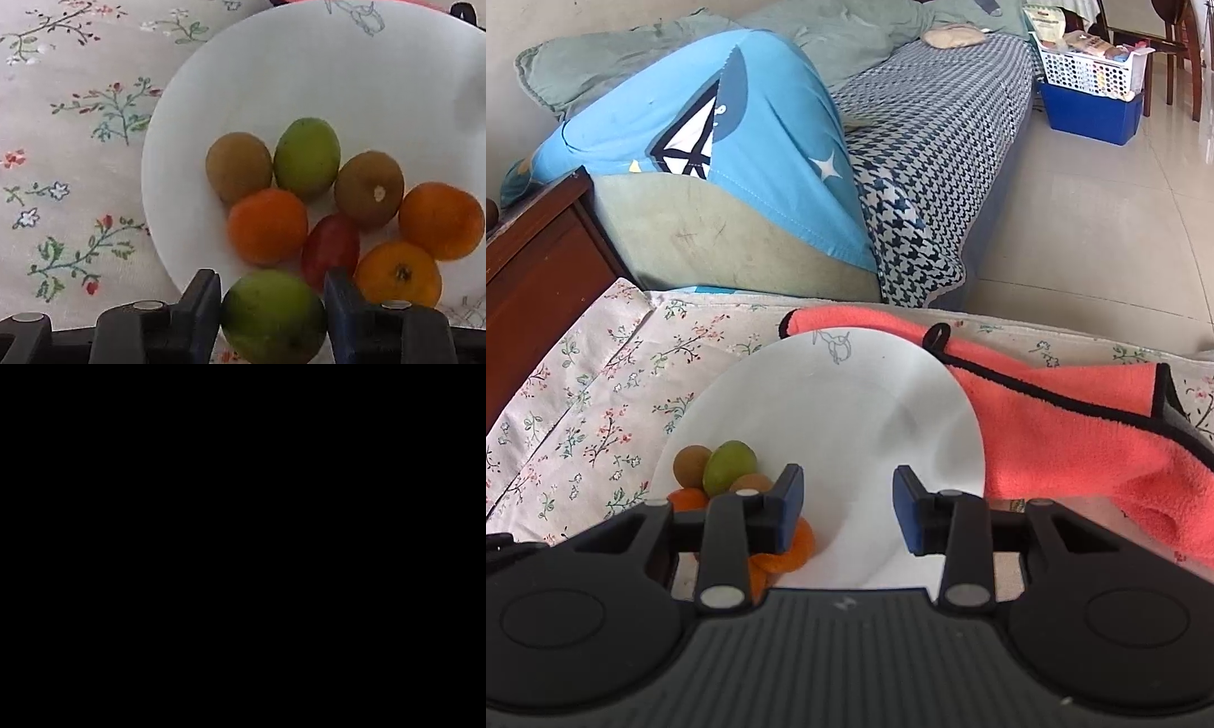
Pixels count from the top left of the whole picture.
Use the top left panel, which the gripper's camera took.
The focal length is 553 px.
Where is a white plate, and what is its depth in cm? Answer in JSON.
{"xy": [388, 68], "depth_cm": 27.9}
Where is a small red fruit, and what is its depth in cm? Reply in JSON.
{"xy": [330, 249], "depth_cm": 19.5}
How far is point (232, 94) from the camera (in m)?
0.258
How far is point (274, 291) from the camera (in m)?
0.136
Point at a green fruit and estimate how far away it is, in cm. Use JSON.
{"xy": [275, 341], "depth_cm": 13.2}
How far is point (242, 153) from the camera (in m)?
0.218
